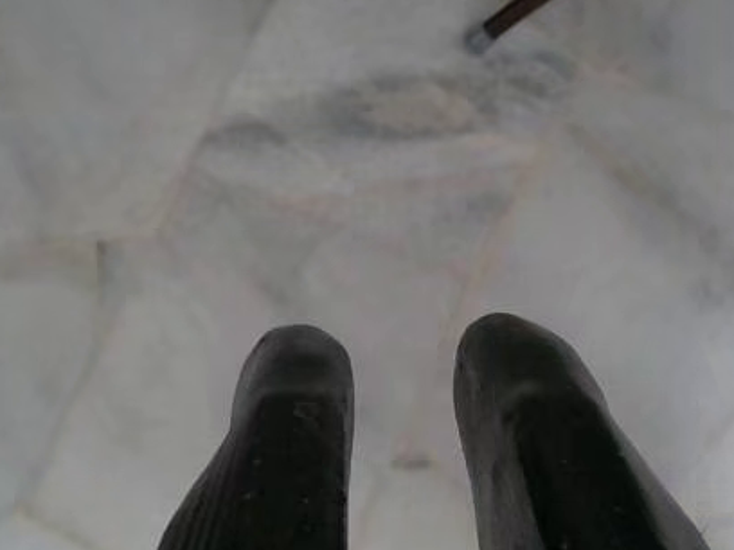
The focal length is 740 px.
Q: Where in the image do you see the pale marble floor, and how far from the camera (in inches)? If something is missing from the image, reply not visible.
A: [44, 119], 32.5 in
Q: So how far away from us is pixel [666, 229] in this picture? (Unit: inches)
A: The depth is 27.5 in.
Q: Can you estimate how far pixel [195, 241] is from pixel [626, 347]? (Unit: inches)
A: I get 17.1 in.
